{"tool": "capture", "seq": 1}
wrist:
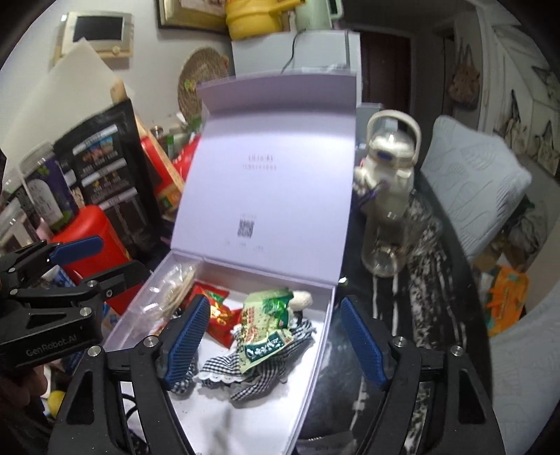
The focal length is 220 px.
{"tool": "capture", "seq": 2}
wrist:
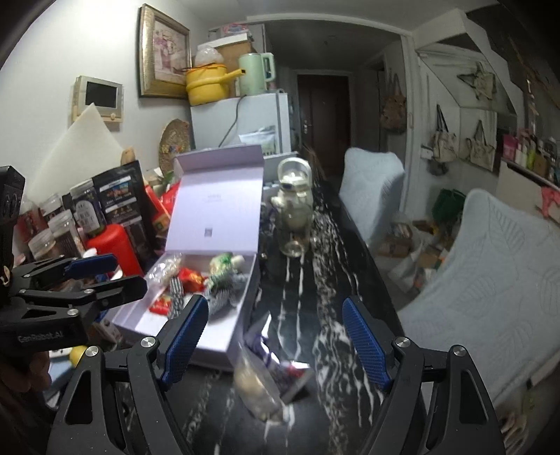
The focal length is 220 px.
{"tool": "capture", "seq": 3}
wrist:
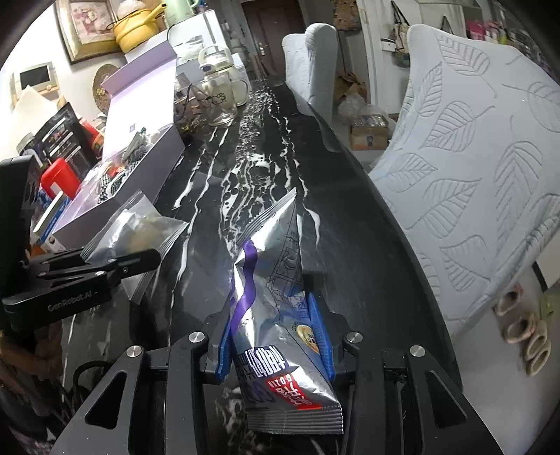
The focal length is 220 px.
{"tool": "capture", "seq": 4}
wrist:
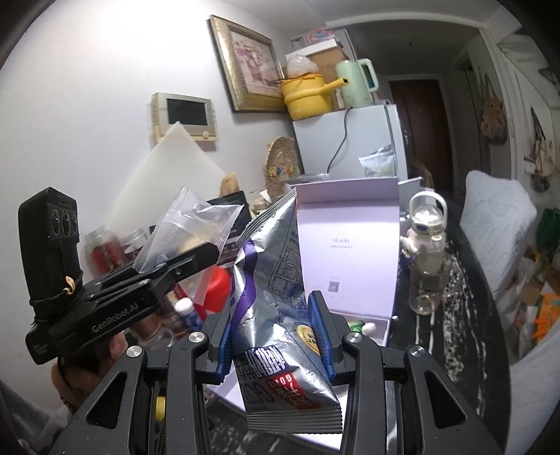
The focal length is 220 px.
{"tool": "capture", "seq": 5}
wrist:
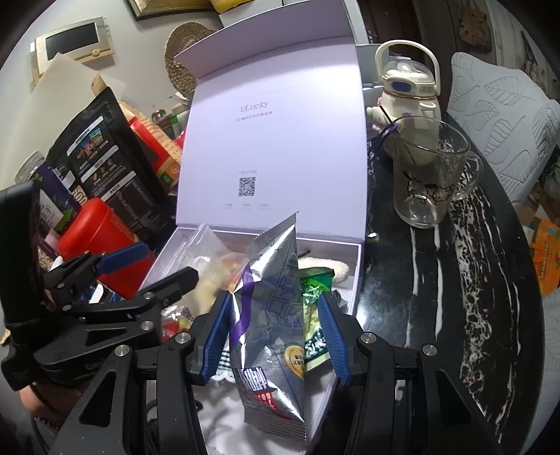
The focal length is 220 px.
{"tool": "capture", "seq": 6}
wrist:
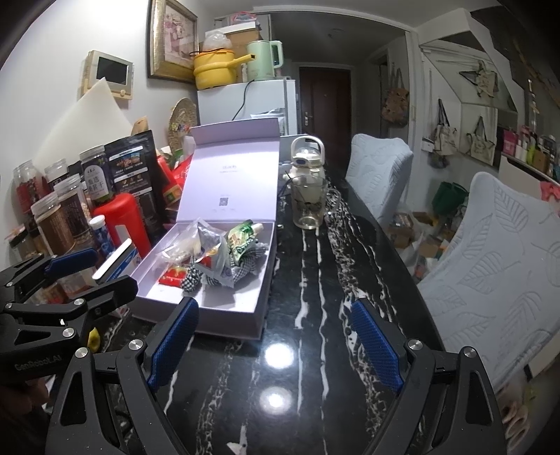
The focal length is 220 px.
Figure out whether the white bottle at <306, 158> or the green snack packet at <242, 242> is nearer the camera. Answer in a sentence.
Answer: Between the green snack packet at <242, 242> and the white bottle at <306, 158>, the one that comes first in depth is the green snack packet.
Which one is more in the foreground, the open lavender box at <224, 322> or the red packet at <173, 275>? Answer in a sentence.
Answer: In the comparison between the open lavender box at <224, 322> and the red packet at <173, 275>, the closer to the camera is the open lavender box.
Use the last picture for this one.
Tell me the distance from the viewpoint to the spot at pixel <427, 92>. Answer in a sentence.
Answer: As far as I can tell, the spot at pixel <427, 92> is 121.7 centimeters from the camera.
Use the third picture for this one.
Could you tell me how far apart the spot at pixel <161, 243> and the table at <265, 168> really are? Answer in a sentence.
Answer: A straight line from the spot at pixel <161, 243> to the table at <265, 168> would be 14.4 centimeters long.
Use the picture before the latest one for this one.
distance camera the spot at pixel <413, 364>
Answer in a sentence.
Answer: The z-distance from the camera to the spot at pixel <413, 364> is 6.1 centimeters.
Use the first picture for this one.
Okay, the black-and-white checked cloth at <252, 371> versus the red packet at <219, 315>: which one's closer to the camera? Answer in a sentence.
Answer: The nearer to the camera, of the black-and-white checked cloth at <252, 371> and the red packet at <219, 315>, is the black-and-white checked cloth.
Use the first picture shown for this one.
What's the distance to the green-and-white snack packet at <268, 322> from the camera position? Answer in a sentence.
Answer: From where the picture was taken, the green-and-white snack packet at <268, 322> is about 17.3 centimeters away.
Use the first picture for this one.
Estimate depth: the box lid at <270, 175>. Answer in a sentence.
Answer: The depth of the box lid at <270, 175> is 24.9 centimeters.
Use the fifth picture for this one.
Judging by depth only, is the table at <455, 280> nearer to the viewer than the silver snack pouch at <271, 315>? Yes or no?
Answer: no
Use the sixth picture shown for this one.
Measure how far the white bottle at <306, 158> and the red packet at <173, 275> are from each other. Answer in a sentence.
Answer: A string stretched from the white bottle at <306, 158> to the red packet at <173, 275> would measure 42.4 centimeters.
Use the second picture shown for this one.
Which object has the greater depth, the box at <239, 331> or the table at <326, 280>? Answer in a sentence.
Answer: Comparing the box at <239, 331> with the table at <326, 280>, the object at greater depth is the table.
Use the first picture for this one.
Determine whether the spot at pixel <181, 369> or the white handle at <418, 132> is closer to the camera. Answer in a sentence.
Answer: Comparing how far the spot at pixel <181, 369> and the white handle at <418, 132> are from the camera, the nearer is the spot at pixel <181, 369>.
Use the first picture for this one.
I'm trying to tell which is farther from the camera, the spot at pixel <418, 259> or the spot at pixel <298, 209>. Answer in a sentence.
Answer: As for the spot at pixel <418, 259> and the spot at pixel <298, 209>, the farther away is the spot at pixel <418, 259>.
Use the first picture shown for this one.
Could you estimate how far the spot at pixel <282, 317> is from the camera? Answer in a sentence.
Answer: The depth of the spot at pixel <282, 317> is 17.4 centimeters.
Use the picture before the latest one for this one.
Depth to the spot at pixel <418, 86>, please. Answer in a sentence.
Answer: The camera depth at the spot at pixel <418, 86> is 17.4 centimeters.
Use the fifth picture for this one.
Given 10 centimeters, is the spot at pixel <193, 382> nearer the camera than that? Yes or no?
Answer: yes
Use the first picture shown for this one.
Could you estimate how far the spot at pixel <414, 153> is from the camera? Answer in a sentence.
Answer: The range from the camera to the spot at pixel <414, 153> is 27.7 centimeters.
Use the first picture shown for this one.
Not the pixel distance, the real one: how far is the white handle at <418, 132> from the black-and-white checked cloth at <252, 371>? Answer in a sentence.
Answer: The estimated distance from the black-and-white checked cloth at <252, 371> to the white handle at <418, 132> is 38.4 centimeters.
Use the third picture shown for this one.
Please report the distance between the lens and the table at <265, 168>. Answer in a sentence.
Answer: The z-distance from the camera to the table at <265, 168> is 24.6 centimeters.
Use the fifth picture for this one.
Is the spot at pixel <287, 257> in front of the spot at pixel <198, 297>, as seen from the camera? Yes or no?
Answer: yes
